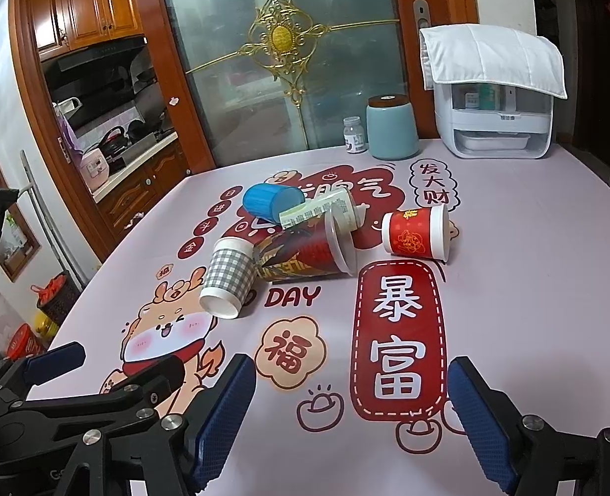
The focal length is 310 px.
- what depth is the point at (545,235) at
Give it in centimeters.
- That's 34 cm.
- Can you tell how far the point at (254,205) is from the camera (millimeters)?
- About 523 mm.
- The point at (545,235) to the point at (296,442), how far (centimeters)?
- I'd say 42 cm.
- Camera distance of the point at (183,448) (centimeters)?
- Roughly 7 cm.
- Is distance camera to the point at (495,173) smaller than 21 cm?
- no
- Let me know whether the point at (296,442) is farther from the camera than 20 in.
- no
